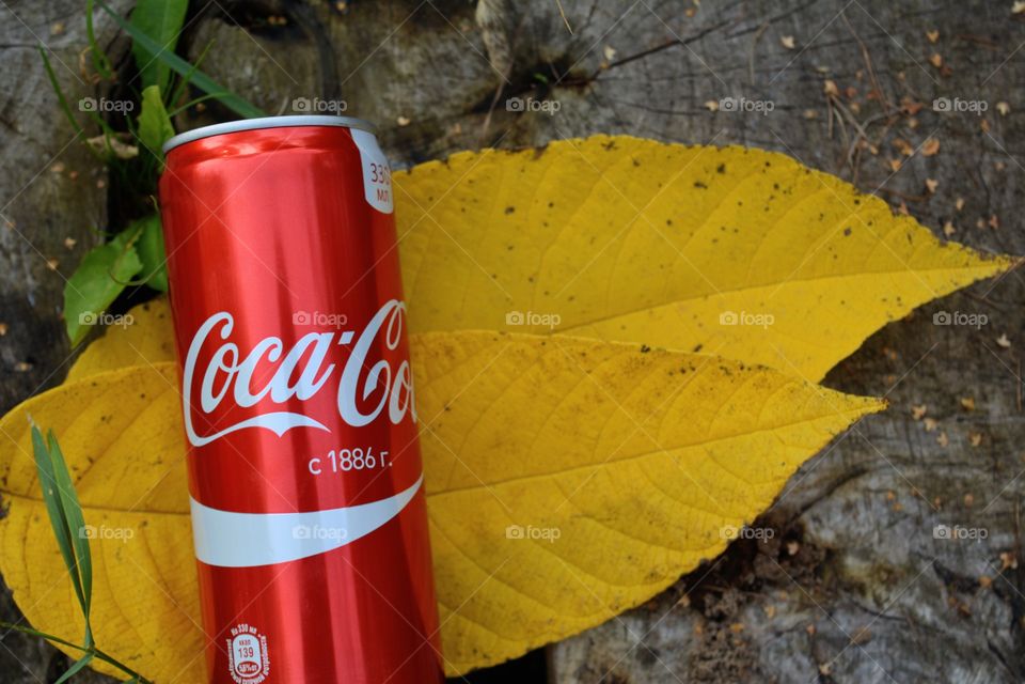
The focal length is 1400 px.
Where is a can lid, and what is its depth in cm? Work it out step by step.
Location: (268, 125)
Opposite edges: (163, 144), (371, 123)
Apparent size = √((371 − 163)² + (144 − 123)²) = 209 px
Actual size ≈ 5.0 cm
Distance = focal length × actual size ÷ apparent size = 1400 × 5.0 ÷ 209 = 33.5 cm
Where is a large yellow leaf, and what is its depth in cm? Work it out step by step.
Location: (668, 251)
Opposite edges: (399, 226), (1006, 268)
Apparent size = √((1006 − 399)² + (268 − 226)²) = 608 px
Actual size ≈ 16.8 cm
Distance = focal length × actual size ÷ apparent size = 1400 × 16.8 ÷ 608 = 38.7 cm
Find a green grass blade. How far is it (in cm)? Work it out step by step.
Location: (74, 525)
Opposite edges: (52, 431), (91, 644)
Apparent size = √((91 − 52)² + (644 − 431)²) = 217 px
Actual size ≈ 5.4 cm
Distance = focal length × actual size ÷ apparent size = 1400 × 5.4 ÷ 217 = 34.8 cm
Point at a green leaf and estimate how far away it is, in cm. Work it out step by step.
Location: (64, 519)
Opposite edges: (34, 425), (92, 643)
Apparent size = √((92 − 34)² + (643 − 425)²) = 226 px
Actual size ≈ 5.7 cm
Distance = focal length × actual size ÷ apparent size = 1400 × 5.7 ÷ 226 = 35.3 cm
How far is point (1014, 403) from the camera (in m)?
0.407
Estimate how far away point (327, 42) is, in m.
0.399
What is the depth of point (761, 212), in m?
0.391
